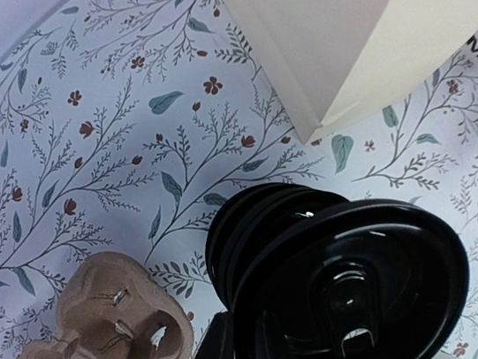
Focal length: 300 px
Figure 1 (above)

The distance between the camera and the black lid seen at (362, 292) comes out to 0.093 m.
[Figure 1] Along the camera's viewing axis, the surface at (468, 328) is 0.210 m out.
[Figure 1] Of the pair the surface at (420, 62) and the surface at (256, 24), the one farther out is the surface at (256, 24).
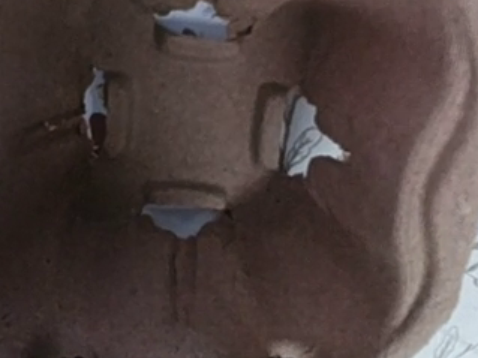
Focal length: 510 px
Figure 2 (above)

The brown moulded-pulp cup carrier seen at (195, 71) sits 0.114 m from the camera.
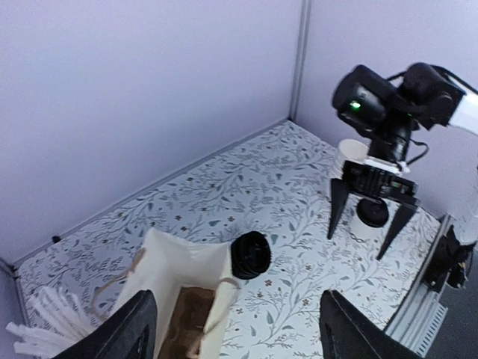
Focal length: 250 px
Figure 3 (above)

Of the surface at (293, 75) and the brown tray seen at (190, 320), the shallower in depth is the brown tray seen at (190, 320).
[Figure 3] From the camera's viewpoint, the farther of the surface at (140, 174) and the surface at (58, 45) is the surface at (140, 174).
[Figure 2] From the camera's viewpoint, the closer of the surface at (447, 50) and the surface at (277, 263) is the surface at (447, 50).
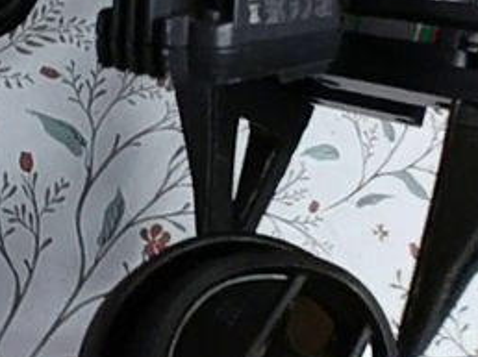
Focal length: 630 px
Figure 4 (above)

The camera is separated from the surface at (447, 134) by 0.160 m.
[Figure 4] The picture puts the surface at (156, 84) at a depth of 0.315 m.
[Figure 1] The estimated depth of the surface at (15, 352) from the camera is 0.230 m.
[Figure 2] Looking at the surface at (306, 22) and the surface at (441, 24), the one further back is the surface at (306, 22).
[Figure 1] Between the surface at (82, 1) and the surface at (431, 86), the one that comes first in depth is the surface at (431, 86).
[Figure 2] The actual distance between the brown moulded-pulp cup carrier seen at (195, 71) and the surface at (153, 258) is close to 0.043 m.
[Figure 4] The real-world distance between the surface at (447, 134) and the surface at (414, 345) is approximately 0.063 m.
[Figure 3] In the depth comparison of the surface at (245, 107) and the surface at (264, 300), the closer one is the surface at (264, 300).
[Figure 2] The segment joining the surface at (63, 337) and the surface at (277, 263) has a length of 0.050 m.
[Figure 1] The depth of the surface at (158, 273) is 0.236 m.
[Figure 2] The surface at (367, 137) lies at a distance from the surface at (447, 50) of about 0.025 m.
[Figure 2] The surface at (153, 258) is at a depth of 0.112 m.
